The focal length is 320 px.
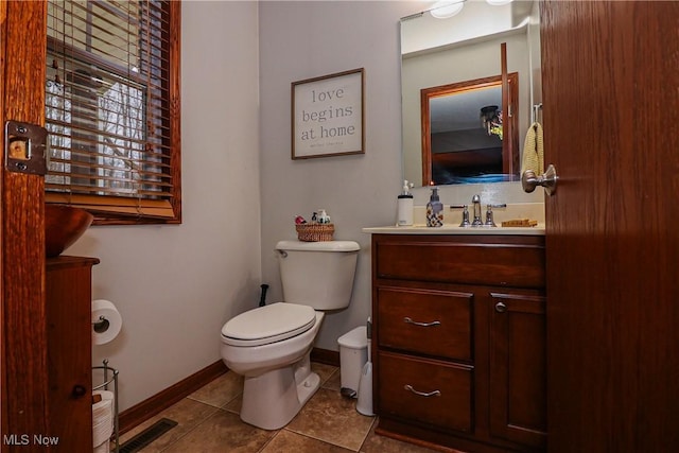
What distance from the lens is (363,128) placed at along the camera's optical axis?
72.5 inches

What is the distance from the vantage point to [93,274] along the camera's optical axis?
4.10ft

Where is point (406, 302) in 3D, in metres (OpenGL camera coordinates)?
(0.26, -0.30, -1.25)

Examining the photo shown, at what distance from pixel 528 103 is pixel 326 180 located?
1108 mm

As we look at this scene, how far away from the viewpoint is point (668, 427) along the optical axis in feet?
1.34

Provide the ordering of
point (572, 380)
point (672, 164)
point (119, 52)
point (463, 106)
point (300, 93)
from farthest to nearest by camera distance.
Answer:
1. point (300, 93)
2. point (463, 106)
3. point (119, 52)
4. point (572, 380)
5. point (672, 164)

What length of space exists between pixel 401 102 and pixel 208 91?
1.06 m

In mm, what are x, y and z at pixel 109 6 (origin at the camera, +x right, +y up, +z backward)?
(-953, 911, -1340)

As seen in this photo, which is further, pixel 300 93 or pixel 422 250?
pixel 300 93

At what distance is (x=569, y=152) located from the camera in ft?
2.22

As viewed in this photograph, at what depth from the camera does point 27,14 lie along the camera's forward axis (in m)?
0.44

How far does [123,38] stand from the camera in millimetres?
1393

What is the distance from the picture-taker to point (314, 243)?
5.68 ft

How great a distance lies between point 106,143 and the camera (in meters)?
1.30

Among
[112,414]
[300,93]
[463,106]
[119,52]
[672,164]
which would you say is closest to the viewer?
[672,164]

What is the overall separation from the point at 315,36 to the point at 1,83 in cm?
186

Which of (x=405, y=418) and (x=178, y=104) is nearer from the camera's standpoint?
(x=405, y=418)

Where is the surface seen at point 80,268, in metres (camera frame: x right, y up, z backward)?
(-0.66, -0.11, -0.82)

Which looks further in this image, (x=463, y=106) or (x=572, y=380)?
(x=463, y=106)

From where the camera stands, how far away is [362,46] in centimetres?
185

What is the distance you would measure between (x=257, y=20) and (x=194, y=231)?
57.7 inches

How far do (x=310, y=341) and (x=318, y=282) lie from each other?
36 cm

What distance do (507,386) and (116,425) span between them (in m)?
1.35
